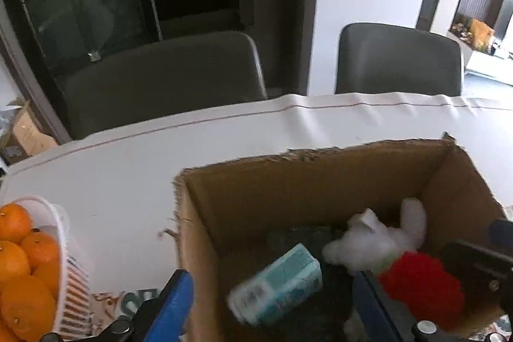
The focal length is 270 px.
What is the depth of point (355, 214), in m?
0.27
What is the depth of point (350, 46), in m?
0.45
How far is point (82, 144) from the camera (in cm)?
40.4
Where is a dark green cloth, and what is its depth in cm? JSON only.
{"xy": [306, 326], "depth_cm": 23.4}
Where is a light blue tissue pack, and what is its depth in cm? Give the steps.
Pixel: (276, 290)
Endpoints: (235, 318), (318, 260)
Span in the image = √((318 - 235)² + (318 - 260)²) = 101 px
Physical span ≈ 7.6 cm
Depth = focal length × physical span / span in the image = 270 × 7.6 / 101 = 20.3 cm
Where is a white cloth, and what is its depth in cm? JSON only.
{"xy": [232, 135], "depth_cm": 40.7}
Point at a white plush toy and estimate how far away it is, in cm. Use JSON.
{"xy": [381, 241], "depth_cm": 21.6}
